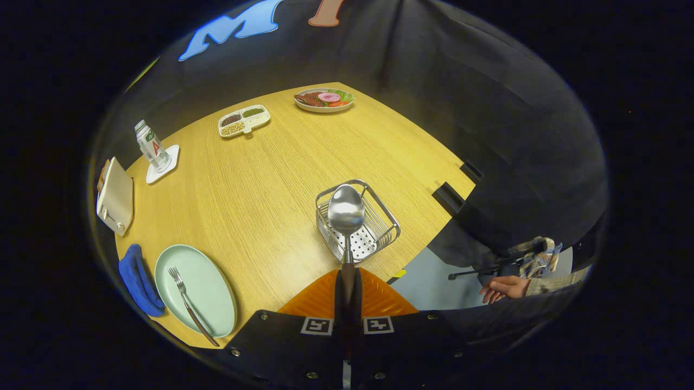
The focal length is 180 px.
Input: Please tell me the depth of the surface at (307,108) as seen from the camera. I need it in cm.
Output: It's roughly 45.9 centimeters from the lens.
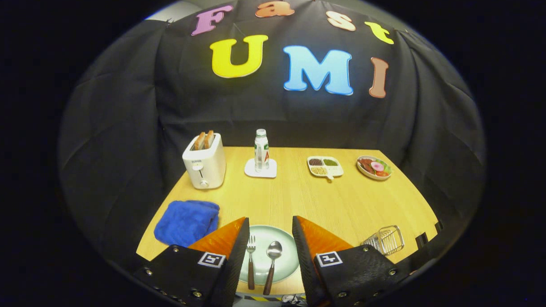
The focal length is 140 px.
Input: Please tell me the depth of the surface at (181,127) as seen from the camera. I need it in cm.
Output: It's roughly 72.5 centimeters from the lens.
